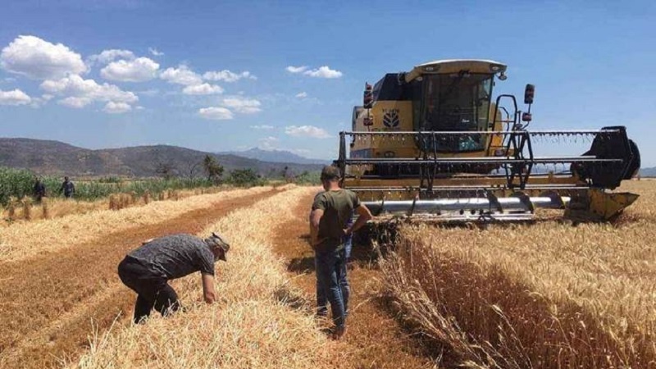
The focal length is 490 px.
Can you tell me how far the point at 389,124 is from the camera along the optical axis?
11.7m

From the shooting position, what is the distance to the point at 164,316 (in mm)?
4551

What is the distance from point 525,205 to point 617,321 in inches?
227

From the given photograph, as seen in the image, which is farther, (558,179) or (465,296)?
(558,179)

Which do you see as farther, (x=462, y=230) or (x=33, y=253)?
(x=33, y=253)

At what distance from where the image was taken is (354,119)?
1602cm

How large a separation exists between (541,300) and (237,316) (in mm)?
2550

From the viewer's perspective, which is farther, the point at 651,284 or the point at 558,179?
the point at 558,179

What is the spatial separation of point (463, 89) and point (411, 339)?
299 inches

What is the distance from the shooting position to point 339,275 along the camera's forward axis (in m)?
5.32

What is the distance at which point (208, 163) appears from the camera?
196ft

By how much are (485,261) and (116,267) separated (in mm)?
6950

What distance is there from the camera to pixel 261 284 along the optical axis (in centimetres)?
592

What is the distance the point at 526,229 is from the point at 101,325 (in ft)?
17.1

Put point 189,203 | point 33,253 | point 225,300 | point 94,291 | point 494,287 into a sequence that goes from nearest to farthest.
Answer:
point 494,287, point 225,300, point 94,291, point 33,253, point 189,203

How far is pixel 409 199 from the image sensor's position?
870cm

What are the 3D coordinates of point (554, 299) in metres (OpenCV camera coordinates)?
(1.49, 0.76, 3.24)

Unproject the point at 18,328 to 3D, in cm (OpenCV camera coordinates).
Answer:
(-370, 172, 589)

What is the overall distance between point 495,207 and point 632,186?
38.7m

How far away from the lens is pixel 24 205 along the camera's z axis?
16609mm

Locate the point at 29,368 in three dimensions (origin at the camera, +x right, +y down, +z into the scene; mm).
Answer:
(-2859, 1761, 4719)

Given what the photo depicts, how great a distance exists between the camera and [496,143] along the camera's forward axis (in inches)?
444

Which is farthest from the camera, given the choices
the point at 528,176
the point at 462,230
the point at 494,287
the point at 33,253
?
the point at 33,253
